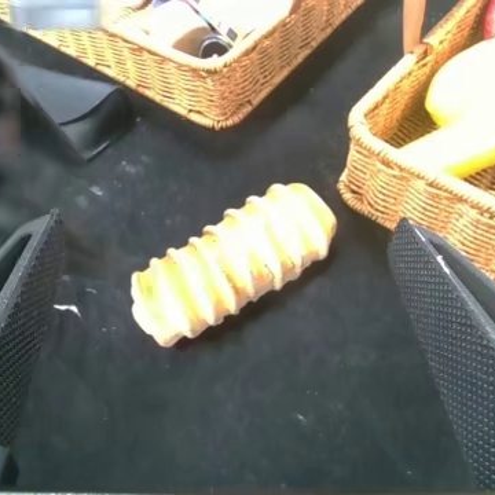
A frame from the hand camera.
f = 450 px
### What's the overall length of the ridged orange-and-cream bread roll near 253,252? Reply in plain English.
The longest side of the ridged orange-and-cream bread roll near 253,252 is approximately 14.6 cm.

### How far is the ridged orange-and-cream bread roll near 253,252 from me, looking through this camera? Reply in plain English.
The ridged orange-and-cream bread roll near 253,252 appears at a camera distance of 28.5 cm.

